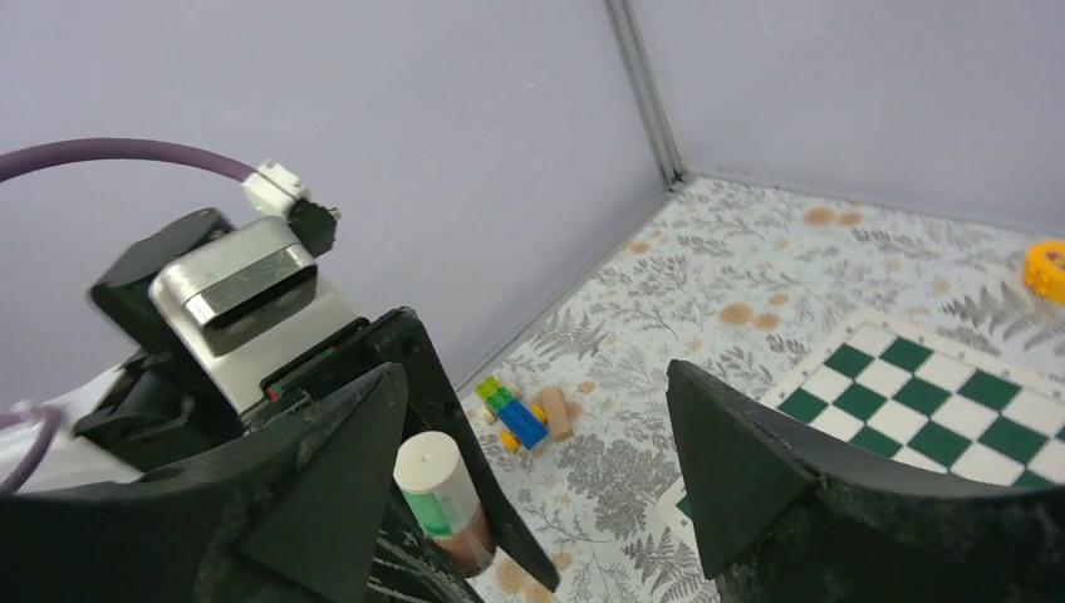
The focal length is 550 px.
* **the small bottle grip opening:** 2 centimeters
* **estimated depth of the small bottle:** 18 centimeters
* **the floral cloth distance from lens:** 73 centimeters
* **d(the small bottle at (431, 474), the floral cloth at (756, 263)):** 66 centimeters
